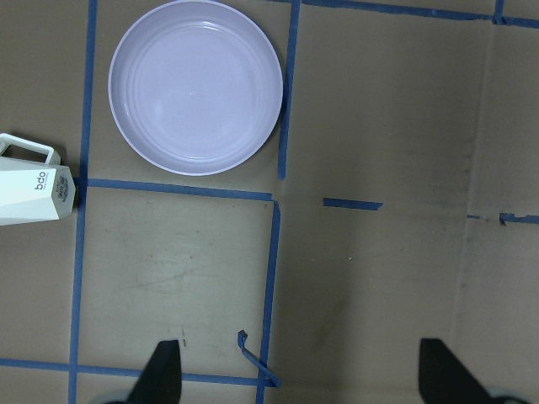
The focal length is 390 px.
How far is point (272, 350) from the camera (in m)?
0.499
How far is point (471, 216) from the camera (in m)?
0.489
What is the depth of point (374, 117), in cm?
47.7
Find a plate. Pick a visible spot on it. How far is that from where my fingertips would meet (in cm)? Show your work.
Where the fingertips would meet: pixel (301, 343), depth ≈ 16.0 cm
Plate: pixel (195, 76), depth ≈ 46.5 cm
Ahead = object depth − fingertip depth = 46.5 − 16.0 = 30.5 cm
Right of the fingertips ≈ -10.4 cm
Down from the fingertips ≈ -20.8 cm
Total distance = √(ahead² + right² + down²) = √(30.5² + (-10.4)² + (-20.8)²) = 38.4 cm
